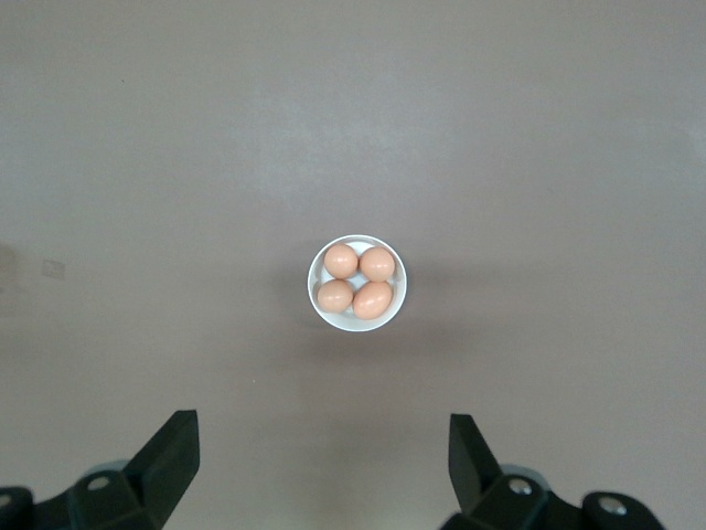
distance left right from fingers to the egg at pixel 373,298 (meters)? 0.035 m to the right
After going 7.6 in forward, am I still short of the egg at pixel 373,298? yep
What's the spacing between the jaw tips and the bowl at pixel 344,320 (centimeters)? approximately 36.2 cm
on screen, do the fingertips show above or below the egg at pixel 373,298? below
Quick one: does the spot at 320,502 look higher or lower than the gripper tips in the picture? lower
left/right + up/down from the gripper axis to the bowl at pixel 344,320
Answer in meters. 0.001 m to the right and 0.048 m down
